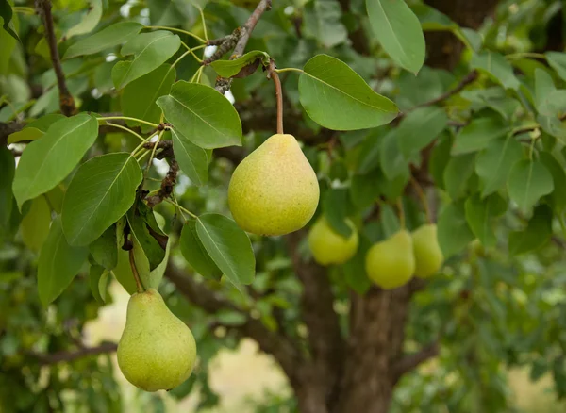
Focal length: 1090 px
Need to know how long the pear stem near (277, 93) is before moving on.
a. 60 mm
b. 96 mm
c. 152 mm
a.
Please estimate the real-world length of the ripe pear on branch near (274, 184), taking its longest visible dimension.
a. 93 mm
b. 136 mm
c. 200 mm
b.
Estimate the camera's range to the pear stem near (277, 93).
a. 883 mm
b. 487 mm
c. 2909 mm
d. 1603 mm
a.
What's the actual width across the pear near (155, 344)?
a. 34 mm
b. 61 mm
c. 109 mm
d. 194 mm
b.
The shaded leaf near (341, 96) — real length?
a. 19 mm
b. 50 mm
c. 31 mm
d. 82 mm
d.
